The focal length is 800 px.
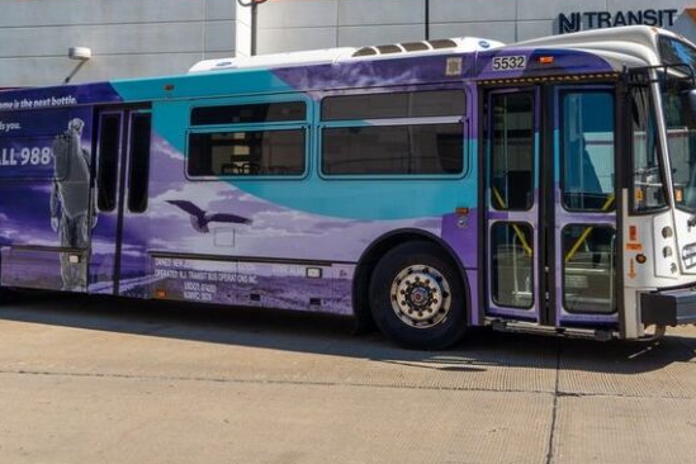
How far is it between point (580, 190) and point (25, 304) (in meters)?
8.34

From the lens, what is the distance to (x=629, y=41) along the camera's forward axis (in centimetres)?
716

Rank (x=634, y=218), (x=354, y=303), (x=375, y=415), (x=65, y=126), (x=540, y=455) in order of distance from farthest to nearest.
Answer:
1. (x=65, y=126)
2. (x=354, y=303)
3. (x=634, y=218)
4. (x=375, y=415)
5. (x=540, y=455)

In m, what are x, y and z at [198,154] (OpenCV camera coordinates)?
(-1.72, -0.90, 9.15)

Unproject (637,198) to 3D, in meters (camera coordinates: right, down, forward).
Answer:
(2.52, -0.29, 6.93)

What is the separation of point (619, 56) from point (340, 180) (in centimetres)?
296

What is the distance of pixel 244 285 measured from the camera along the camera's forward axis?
29.1 ft

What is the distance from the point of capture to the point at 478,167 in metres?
7.55

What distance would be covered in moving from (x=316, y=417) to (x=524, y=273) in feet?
8.71

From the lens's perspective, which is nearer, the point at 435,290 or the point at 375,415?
the point at 375,415

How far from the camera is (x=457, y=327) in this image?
7.83m

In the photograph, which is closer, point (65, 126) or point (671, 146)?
point (671, 146)

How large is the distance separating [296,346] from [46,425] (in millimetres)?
3305

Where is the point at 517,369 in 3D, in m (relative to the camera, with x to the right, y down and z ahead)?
(1.56, 1.26, 7.31)

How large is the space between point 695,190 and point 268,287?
444cm

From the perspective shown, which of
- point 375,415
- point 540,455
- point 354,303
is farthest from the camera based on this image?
point 354,303

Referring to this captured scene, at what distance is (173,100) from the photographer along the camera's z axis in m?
9.31

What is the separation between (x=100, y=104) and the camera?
32.6 feet

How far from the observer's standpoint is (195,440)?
5.29 meters

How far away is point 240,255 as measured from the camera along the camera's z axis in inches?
350

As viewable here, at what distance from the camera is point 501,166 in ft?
24.7

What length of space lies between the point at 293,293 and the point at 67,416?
3.19 metres
